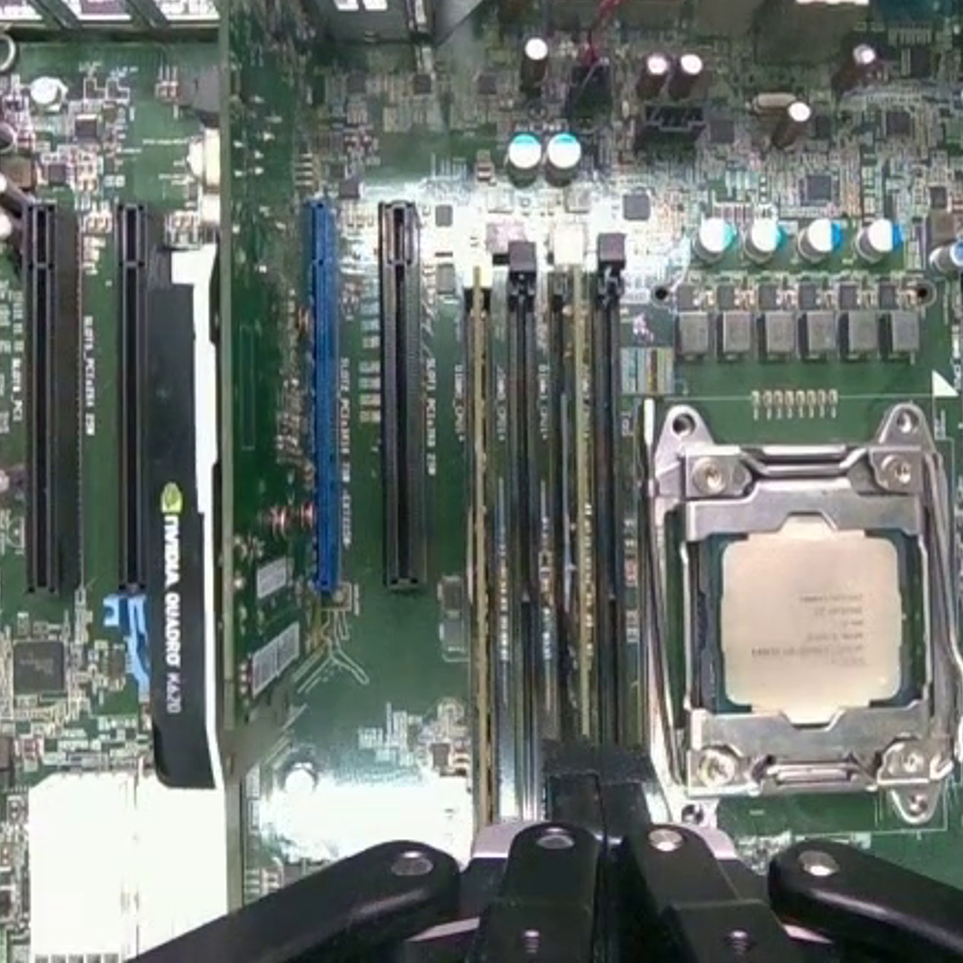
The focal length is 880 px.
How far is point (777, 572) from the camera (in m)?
0.206
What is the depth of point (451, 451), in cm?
21.0
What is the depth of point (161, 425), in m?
0.139
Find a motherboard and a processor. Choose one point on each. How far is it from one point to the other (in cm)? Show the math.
Motherboard: at (344, 764), depth ≈ 20.7 cm
Processor: at (812, 616), depth ≈ 20.5 cm
Offset across the image ≈ 11.6 cm
Depth offset = 20.7 − 20.5 = 0.2 cm
Straight-line distance = √(offset across the image² + depth offset²) = √(11.6² + 0.2²) = 11.6 cm
